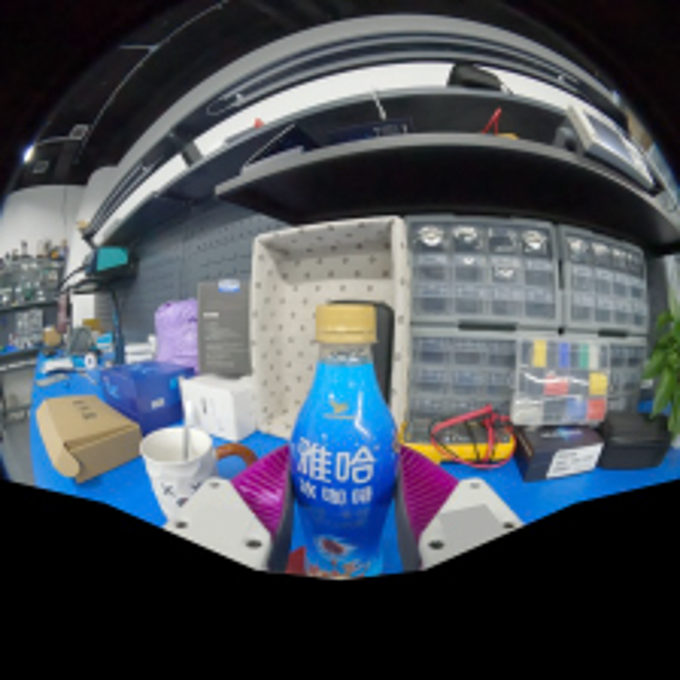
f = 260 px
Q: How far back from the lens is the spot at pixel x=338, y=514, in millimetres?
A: 102 millimetres
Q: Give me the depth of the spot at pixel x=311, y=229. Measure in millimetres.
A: 375 millimetres
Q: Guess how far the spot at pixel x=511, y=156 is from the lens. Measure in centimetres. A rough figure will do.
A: 23 centimetres
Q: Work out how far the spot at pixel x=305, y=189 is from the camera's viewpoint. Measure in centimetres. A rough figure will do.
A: 44 centimetres
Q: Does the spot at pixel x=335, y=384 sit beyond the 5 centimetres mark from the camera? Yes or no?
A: yes
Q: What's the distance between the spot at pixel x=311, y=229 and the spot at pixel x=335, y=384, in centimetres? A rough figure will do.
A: 32 centimetres
